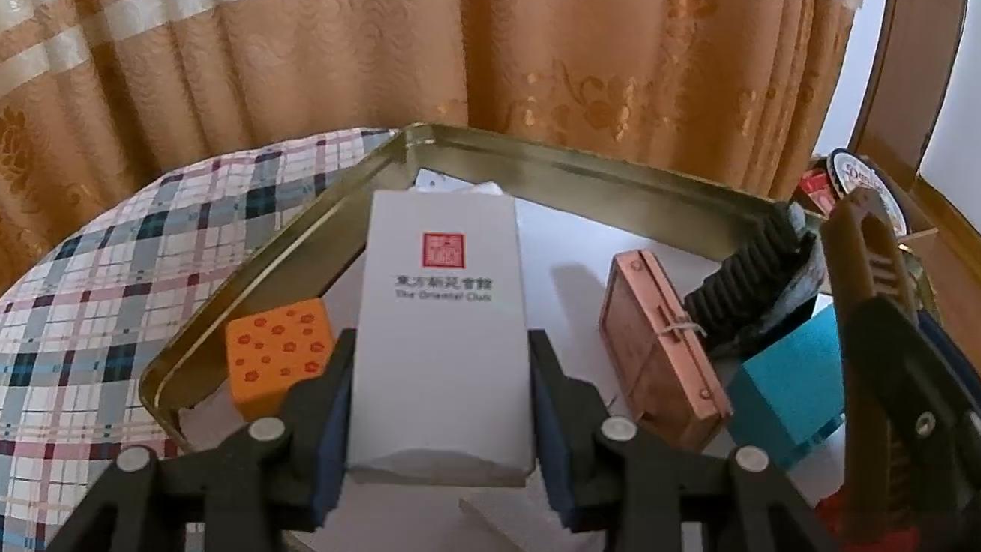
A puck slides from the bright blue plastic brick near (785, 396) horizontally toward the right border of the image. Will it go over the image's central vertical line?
no
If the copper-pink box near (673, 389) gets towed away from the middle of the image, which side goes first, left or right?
right
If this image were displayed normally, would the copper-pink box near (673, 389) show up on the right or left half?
right
